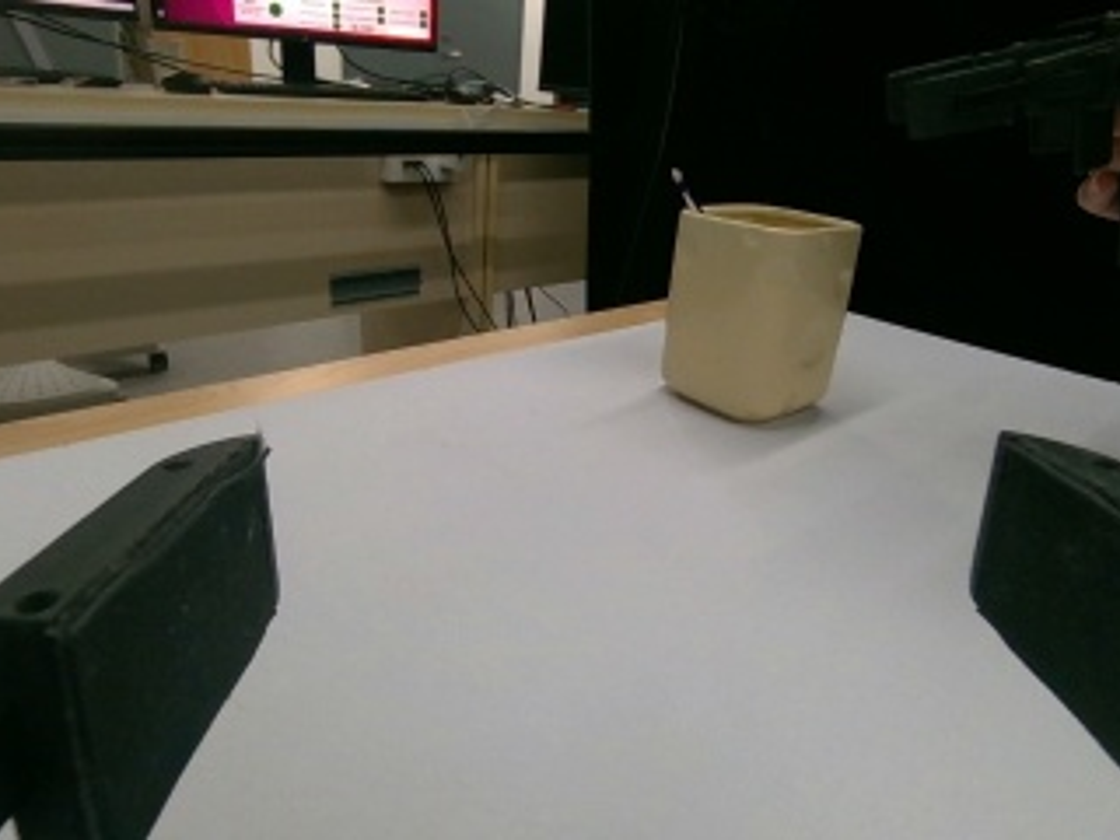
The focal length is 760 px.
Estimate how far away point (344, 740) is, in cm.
21.2
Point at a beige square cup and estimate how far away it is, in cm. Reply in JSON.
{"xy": [764, 257], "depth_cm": 38.8}
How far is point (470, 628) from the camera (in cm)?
25.8
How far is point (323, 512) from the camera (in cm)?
32.1
